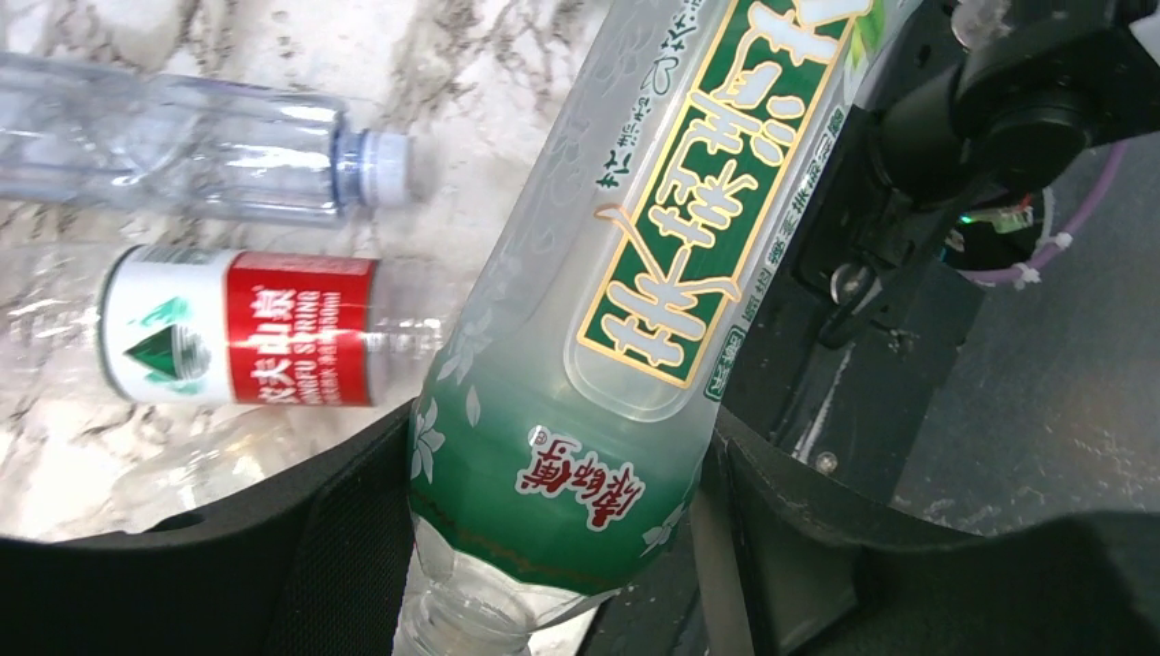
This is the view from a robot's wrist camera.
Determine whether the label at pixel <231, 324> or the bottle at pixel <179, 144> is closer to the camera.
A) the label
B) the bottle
A
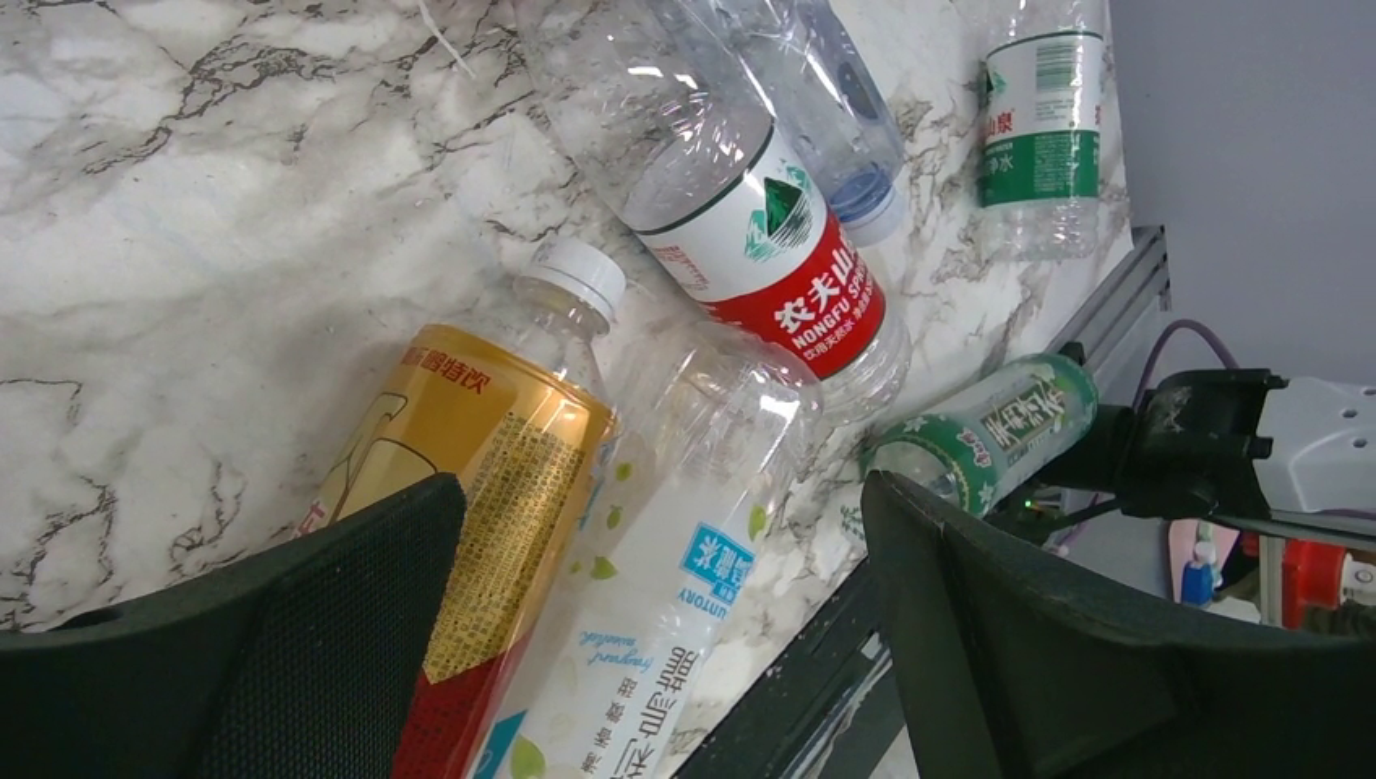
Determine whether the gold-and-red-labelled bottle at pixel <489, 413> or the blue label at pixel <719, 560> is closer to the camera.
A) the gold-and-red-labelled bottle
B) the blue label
A
